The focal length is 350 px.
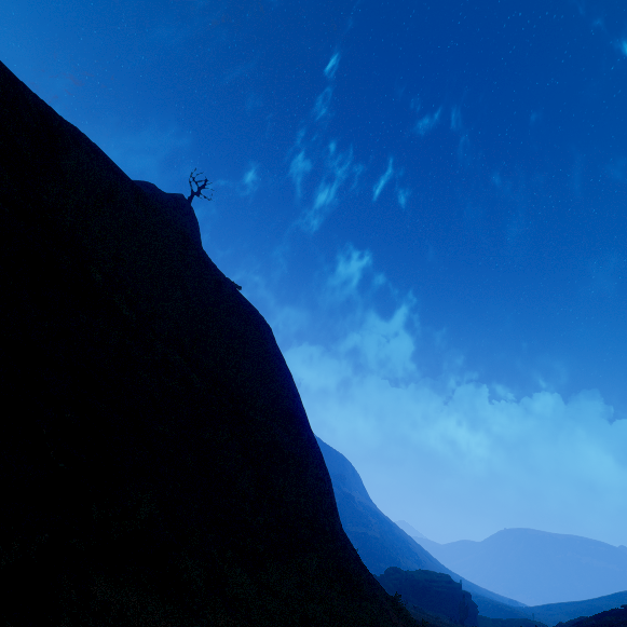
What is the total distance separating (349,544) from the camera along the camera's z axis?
14132 mm

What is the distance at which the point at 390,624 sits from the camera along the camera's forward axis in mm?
9166

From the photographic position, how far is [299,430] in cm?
1646

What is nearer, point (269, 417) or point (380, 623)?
point (380, 623)

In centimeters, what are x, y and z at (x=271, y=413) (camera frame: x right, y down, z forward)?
(-195, 461, 1596)

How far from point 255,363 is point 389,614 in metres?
10.9

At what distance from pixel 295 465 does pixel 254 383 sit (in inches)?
173

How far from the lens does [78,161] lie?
9.71 meters

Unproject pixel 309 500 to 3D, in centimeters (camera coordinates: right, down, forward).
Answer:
(-19, 704, 1319)

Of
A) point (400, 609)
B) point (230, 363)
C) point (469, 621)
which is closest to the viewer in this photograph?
point (400, 609)

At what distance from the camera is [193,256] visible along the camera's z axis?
16576 mm

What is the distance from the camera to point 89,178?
10222 mm

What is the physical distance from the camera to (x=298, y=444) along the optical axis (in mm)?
15275

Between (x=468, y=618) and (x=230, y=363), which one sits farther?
(x=468, y=618)

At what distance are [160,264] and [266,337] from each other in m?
7.11

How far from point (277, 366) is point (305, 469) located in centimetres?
605

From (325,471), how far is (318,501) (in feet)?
7.22

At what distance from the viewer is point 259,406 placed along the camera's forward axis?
15753 mm

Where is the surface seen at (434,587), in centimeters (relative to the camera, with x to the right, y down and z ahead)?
(1842, 4205, 5366)

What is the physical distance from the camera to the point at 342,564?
1139 centimetres

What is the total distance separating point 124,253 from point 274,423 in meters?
8.94

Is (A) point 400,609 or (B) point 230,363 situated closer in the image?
(A) point 400,609

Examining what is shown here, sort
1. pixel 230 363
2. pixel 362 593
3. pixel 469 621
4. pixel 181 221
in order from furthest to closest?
pixel 469 621 → pixel 181 221 → pixel 230 363 → pixel 362 593
